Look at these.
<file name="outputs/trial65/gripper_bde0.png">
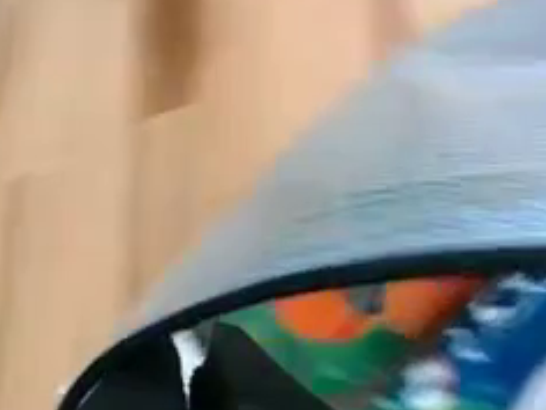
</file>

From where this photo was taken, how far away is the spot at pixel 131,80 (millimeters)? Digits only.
374
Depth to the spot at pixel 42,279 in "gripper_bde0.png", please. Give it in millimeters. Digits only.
366
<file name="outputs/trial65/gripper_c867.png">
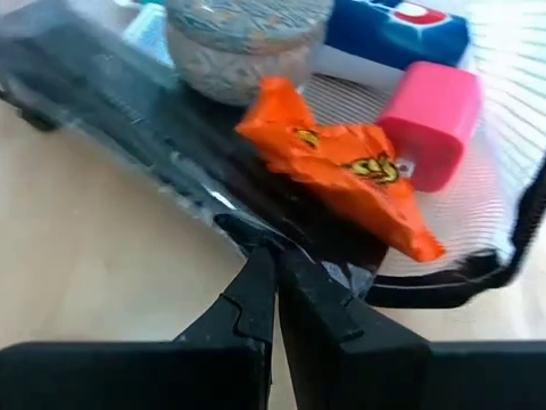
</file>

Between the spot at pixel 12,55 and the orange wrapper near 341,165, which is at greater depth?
spot at pixel 12,55
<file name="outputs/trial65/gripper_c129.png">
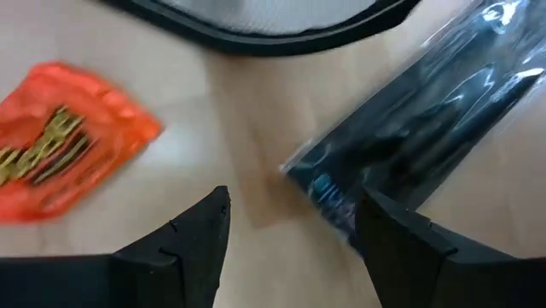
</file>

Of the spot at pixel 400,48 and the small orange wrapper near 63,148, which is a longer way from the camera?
spot at pixel 400,48
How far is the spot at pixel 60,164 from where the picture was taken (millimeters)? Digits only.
117
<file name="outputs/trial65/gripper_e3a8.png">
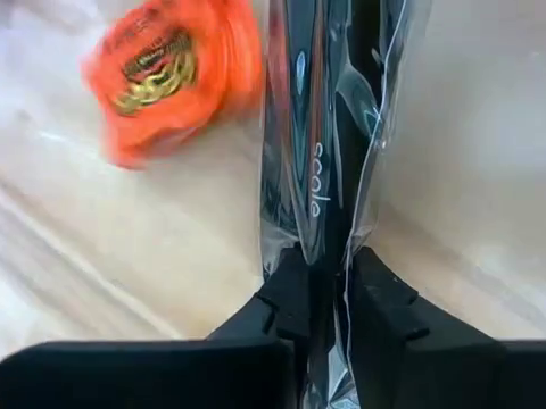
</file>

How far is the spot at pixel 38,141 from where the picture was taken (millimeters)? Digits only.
176
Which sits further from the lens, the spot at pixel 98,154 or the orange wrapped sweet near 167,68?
spot at pixel 98,154
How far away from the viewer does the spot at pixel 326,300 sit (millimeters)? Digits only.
93
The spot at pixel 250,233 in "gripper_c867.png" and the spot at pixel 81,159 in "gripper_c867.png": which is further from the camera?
spot at pixel 81,159 in "gripper_c867.png"
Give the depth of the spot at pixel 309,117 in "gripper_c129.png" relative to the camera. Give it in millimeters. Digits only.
141
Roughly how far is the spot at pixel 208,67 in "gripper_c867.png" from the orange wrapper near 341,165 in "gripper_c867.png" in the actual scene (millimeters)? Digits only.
58
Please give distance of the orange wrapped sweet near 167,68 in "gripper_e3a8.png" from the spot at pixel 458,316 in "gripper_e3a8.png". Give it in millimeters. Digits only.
133
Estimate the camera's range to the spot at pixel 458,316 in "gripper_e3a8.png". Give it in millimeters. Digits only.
126
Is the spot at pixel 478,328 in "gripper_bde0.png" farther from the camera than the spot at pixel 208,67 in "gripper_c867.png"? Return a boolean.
True
